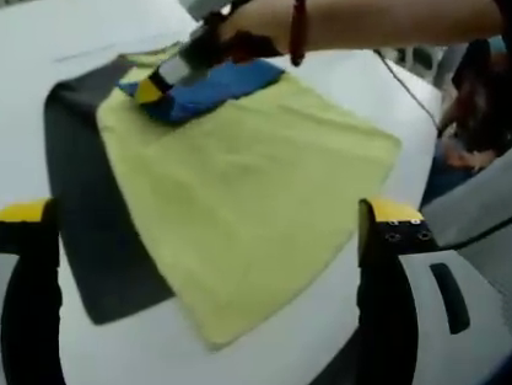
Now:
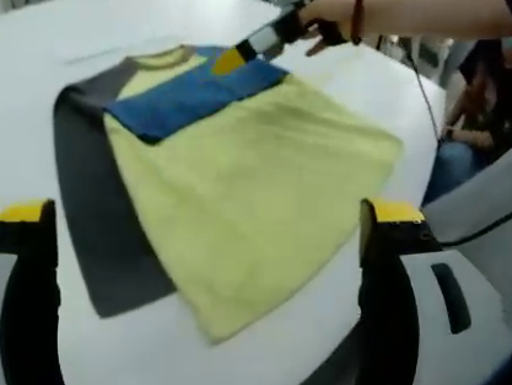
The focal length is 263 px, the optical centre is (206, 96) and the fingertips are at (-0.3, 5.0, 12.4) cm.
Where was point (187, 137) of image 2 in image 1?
[181, 136]
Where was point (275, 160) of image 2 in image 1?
[271, 160]
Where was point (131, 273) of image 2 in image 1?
[126, 277]
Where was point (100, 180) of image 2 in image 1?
[92, 180]
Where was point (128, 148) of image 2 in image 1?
[121, 147]
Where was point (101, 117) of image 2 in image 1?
[93, 115]
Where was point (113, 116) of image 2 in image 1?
[106, 114]
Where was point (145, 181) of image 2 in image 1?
[139, 181]
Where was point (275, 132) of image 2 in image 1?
[271, 131]
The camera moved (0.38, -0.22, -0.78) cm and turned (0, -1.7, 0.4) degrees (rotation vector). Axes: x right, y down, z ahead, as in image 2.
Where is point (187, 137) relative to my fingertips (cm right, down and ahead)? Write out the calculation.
Same point in image 1: (181, 136)
Lens distortion: small
With the camera's turn undone = (181, 136) rotated by (0, 1.7, -0.4) degrees = (189, 136)
Parallax in x = 189 − 187 = 2 px, too small to triangulate
Depth ≈ 31.8 cm
Right of the camera = (x − centre x) × depth / focal length = (187 − 206) × 31.8 / 263 = -2.3 cm
Down from the camera = (y − centre y) × depth / focal length = (137 − 96) × 31.8 / 263 = 5.0 cm
From the fingertips = (right, down, depth) − fingertips = (-2.3, 5.0, 31.8) − (-0.3, 5.0, 12.4) = (-2.0, 0.0, 19.4) cm
Is that point where the fingertips would close? no
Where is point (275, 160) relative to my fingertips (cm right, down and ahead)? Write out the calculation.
Same point in image 1: (271, 160)
Lens distortion: small
With the camera's turn undone = (271, 160) rotated by (0, 1.7, -0.4) degrees = (280, 160)
Parallax in x = 280 − 275 = 5 px, too small to triangulate
Depth ≈ 29.7 cm
Right of the camera ≈ 8.2 cm
Down from the camera ≈ 7.6 cm
From the fingertips = (right, down, depth) − fingertips = (8.2, 7.6, 29.7) − (-0.3, 5.0, 12.4) = (8.5, 2.6, 17.3) cm
Is that point where the fingertips would close? no
